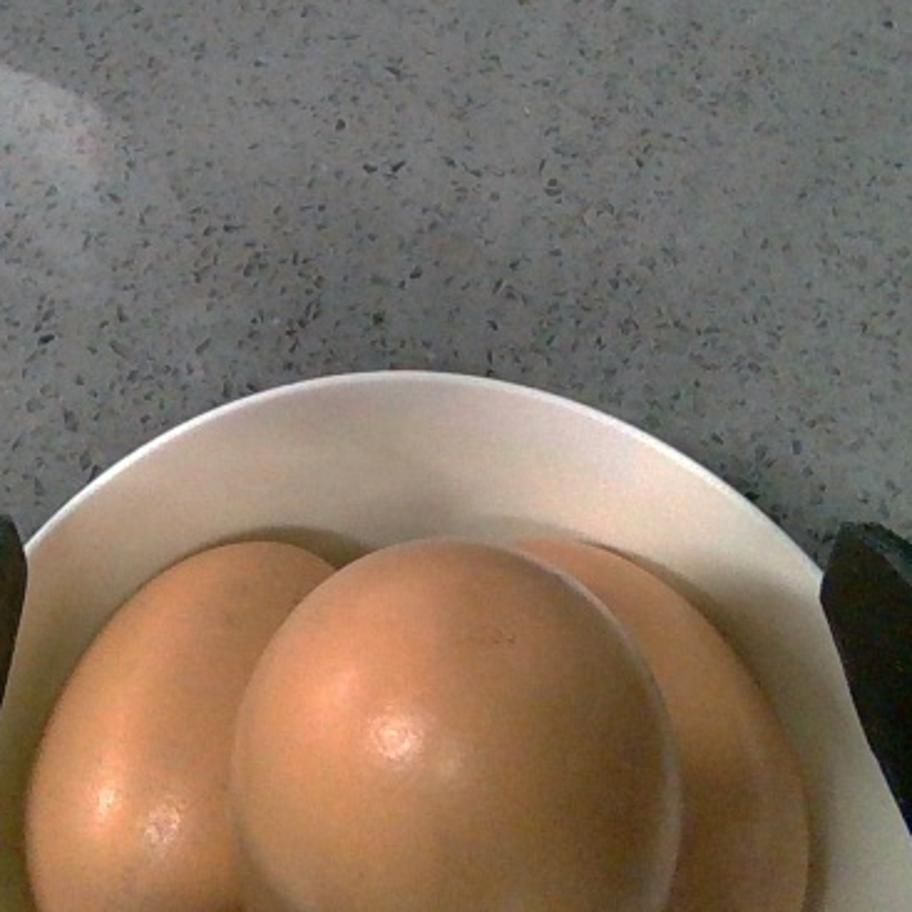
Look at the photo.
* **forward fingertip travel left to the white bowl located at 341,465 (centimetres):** 3.5
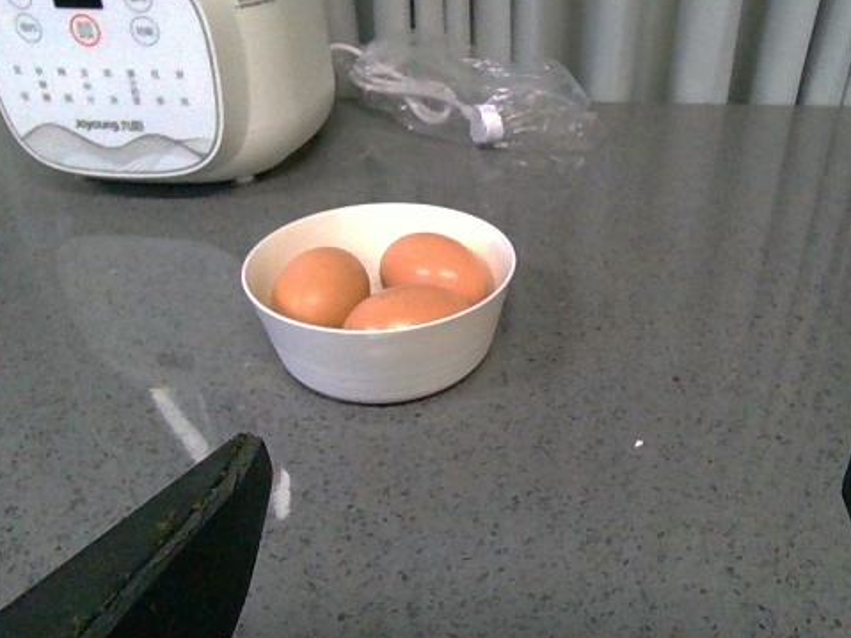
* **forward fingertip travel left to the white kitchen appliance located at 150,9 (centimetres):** 36.0
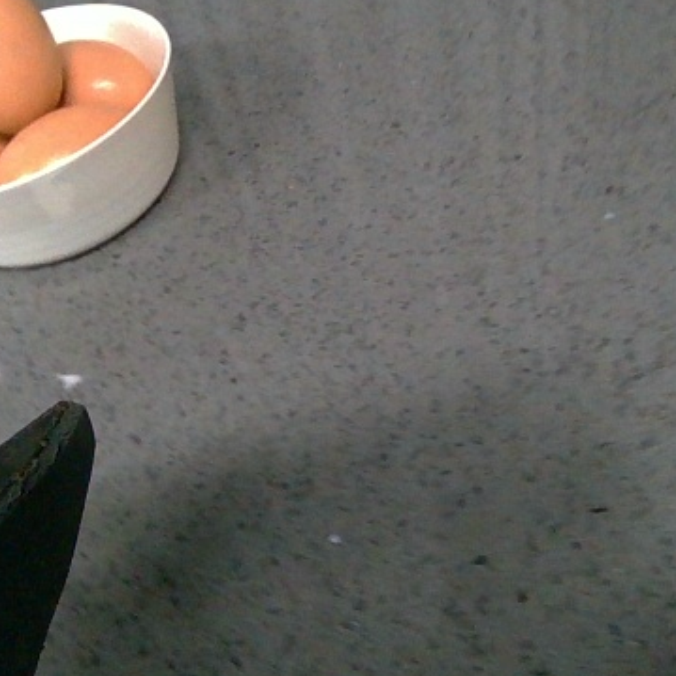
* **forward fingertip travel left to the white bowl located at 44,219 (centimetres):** 14.3
